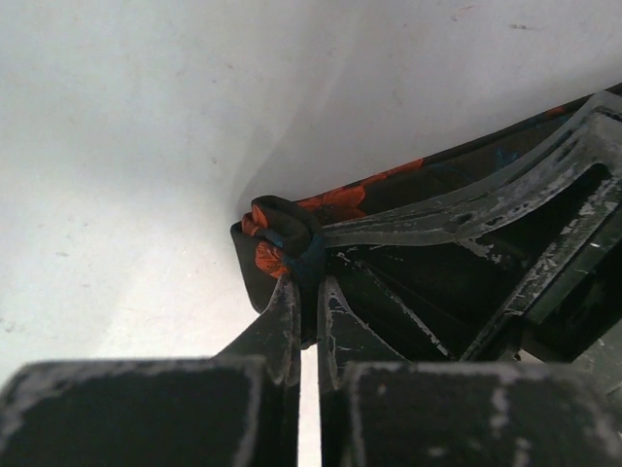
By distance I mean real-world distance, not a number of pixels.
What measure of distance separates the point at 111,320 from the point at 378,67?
15.5cm

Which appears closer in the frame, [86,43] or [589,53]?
[86,43]

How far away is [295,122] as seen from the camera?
0.171 m

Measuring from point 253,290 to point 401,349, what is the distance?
65 millimetres

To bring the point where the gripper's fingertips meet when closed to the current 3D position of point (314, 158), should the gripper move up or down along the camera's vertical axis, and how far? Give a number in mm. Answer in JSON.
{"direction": "up", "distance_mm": 50}

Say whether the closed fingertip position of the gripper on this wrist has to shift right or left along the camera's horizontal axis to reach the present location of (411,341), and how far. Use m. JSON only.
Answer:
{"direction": "right", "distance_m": 0.033}

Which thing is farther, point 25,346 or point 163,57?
point 25,346

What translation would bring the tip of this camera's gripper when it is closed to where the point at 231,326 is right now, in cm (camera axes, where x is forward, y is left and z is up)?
(4.6, 3.8, -2.5)

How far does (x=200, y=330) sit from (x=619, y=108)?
17.5cm

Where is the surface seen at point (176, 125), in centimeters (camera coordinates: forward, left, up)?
(16.0, 5.1, 4.1)

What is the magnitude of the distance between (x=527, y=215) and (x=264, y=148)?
0.339 ft

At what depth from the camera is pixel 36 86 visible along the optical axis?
0.144 meters

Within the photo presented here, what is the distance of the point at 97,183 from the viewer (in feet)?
0.522

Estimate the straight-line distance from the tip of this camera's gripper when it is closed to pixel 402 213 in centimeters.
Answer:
4.1

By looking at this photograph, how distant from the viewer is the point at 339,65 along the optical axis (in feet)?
0.552

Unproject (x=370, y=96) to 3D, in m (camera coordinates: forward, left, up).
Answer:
(0.176, -0.025, 0.058)

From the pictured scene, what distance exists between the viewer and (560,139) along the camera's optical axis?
4.49 inches

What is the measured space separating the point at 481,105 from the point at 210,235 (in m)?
0.136

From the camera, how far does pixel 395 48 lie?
172 millimetres

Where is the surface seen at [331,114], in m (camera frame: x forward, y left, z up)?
(0.174, -0.009, 0.050)

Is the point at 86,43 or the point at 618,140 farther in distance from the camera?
the point at 86,43

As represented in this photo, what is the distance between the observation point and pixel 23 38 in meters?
0.138

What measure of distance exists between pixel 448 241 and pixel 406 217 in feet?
0.096

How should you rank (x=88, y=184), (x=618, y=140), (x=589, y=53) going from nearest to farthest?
1. (x=618, y=140)
2. (x=88, y=184)
3. (x=589, y=53)

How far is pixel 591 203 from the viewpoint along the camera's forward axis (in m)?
0.089

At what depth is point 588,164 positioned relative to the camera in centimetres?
8.7

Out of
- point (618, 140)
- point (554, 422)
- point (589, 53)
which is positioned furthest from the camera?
point (589, 53)
